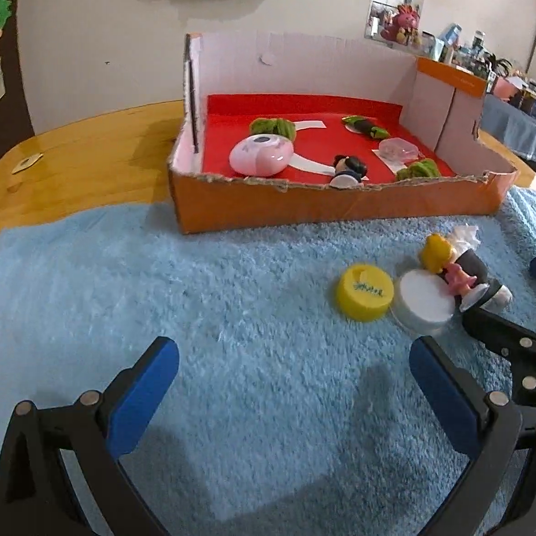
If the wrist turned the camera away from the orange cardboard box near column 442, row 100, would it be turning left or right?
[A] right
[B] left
[B] left
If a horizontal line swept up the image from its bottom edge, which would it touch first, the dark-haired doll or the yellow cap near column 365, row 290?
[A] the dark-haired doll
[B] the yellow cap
[B] the yellow cap
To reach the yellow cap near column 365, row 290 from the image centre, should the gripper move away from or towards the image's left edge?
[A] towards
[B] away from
[B] away from
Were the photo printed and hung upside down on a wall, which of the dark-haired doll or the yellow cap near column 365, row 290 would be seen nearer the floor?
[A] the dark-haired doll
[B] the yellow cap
[A] the dark-haired doll
